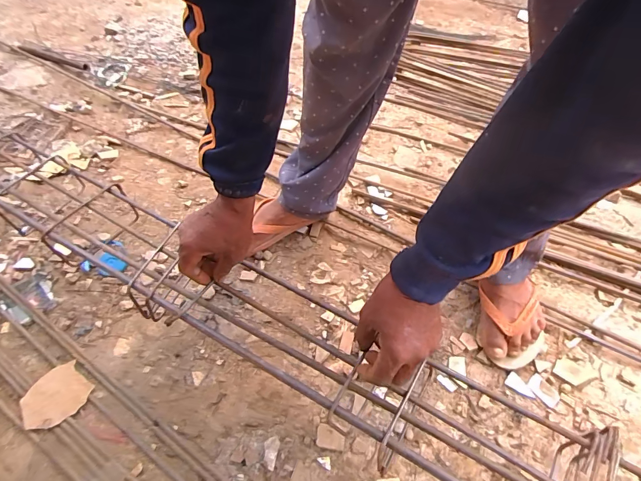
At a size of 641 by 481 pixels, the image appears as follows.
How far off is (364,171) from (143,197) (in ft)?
1.731

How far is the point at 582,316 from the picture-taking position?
0.665m

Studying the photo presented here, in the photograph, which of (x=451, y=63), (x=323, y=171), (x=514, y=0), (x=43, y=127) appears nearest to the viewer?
(x=323, y=171)

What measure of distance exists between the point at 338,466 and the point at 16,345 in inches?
23.17

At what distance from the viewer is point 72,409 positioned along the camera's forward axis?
0.572 meters

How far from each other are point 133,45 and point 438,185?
119.0 cm

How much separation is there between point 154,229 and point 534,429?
0.795 metres

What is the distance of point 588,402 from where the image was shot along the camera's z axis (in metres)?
0.578

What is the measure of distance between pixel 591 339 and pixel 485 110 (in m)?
0.668

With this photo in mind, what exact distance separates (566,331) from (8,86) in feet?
5.432

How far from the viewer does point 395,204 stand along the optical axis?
82.8 cm

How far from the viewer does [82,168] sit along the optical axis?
3.003ft

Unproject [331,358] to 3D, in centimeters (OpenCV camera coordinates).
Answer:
(1.9, 20.0, 62.6)

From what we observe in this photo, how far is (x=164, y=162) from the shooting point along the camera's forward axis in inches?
36.57

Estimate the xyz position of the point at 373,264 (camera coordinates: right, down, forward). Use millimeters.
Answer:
(106, 48, 741)

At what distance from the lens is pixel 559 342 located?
635mm

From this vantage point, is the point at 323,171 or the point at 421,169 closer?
the point at 323,171

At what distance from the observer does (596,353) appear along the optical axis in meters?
0.622

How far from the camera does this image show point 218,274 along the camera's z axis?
485 mm

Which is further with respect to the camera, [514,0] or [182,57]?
[514,0]

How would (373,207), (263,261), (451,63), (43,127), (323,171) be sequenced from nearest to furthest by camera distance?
(323,171), (263,261), (373,207), (43,127), (451,63)

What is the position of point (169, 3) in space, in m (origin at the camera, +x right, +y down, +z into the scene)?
(-0.588, -0.922, 1.436)
